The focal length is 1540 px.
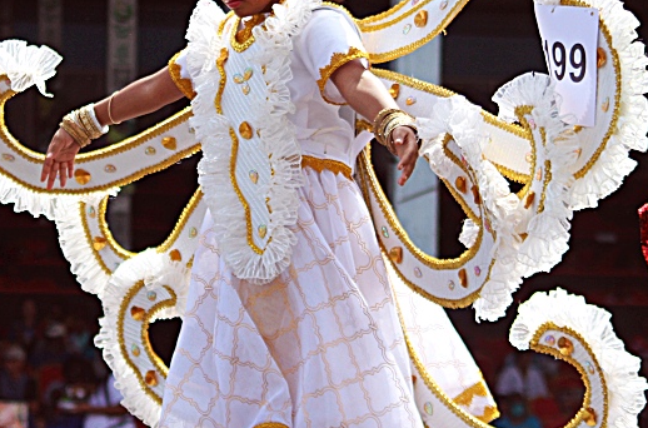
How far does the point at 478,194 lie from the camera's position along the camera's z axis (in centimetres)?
348

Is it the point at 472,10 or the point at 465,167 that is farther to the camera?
the point at 472,10

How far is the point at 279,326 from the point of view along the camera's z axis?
3484mm

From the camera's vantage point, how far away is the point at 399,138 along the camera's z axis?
10.7 ft

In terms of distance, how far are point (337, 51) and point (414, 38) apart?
47 centimetres

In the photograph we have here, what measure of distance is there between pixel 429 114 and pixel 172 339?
7.93 metres

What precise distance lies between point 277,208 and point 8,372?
7169mm

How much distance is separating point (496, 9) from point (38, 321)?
389 inches

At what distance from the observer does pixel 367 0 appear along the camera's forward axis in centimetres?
1986

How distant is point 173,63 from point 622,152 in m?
1.11

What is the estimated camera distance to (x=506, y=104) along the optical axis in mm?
3402

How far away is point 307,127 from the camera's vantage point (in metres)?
3.56

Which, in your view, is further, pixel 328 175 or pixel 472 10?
pixel 472 10

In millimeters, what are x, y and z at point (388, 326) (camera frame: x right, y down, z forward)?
(146, 254, 3549)

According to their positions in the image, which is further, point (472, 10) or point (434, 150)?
point (472, 10)

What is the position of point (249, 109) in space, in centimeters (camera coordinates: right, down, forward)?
(-17, -24, 352)

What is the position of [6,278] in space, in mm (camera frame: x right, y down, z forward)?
(-2967, 608, 14331)

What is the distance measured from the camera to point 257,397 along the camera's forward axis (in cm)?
341

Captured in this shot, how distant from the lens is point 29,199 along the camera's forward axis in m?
3.95

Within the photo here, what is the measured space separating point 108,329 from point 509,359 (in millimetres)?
7767

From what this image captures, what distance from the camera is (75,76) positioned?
1945 centimetres
